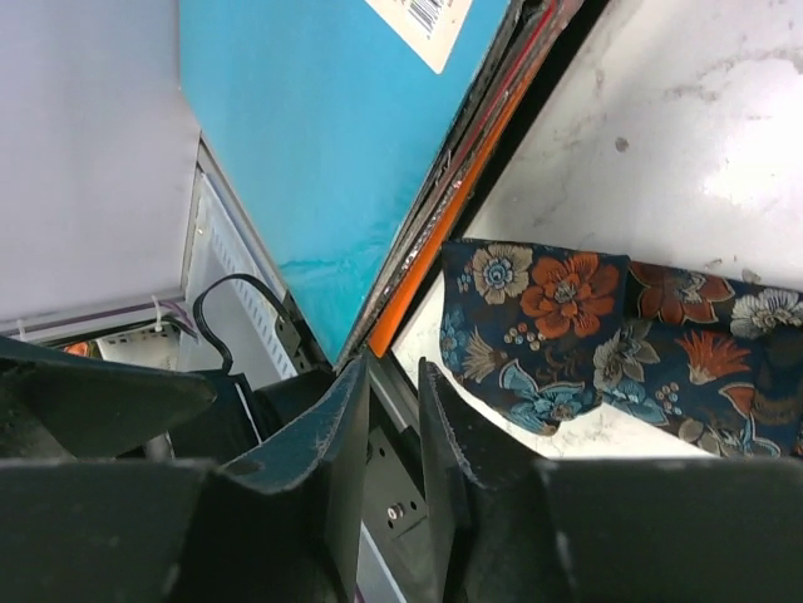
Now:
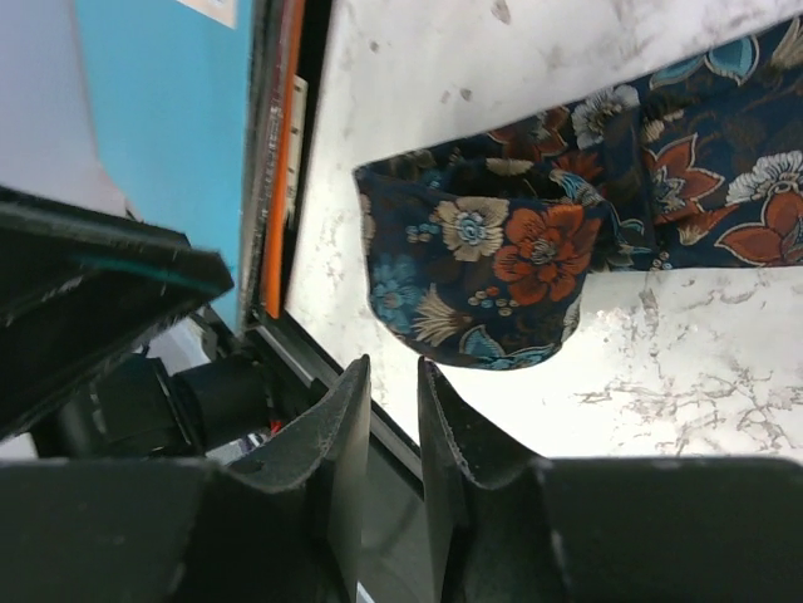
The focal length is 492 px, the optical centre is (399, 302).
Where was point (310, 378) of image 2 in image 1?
[403, 423]
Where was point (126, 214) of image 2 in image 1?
[198, 142]
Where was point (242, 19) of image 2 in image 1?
[458, 72]
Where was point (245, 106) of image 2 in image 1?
[426, 171]
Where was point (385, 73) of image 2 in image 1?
[627, 185]
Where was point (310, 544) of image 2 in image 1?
on the gripper
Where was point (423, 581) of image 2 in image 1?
out of view
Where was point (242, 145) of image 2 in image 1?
[406, 208]
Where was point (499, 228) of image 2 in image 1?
moved
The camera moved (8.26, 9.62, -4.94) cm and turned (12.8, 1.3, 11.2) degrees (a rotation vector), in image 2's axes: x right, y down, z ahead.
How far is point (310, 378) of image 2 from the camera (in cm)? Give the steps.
In image 1: (403, 423)
Lens distortion: small
With the camera's turn undone = (403, 423) rotated by (-12.8, -1.3, -11.2) degrees = (429, 545)
Shift in y = 545 - 378 = 167 px
Pixels from centre = 545 - 302 = 243 px
Depth = (focal length * move down - pixels from centre * move ahead) / shift = (492 * 9.62 - 243 * (-4.94)) / 167 = (4733.04 - (-1200.42)) / 167 = 5933.46 / 167 = 35.5 cm
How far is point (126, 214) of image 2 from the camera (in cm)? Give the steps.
In image 1: (198, 142)
Lens distortion: small
With the camera's turn undone = (198, 142) rotated by (-12.8, -1.3, -11.2) degrees = (177, 297)
Shift in y = 297 - 214 = 83 px
Pixels from centre = 297 - 302 = -5 px
Depth = (focal length * move down - pixels from centre * move ahead) / shift = (492 * 9.62 - (-5) * (-4.94)) / 83 = (4733.04 - 24.7) / 83 = 4708.34 / 83 = 56.7 cm
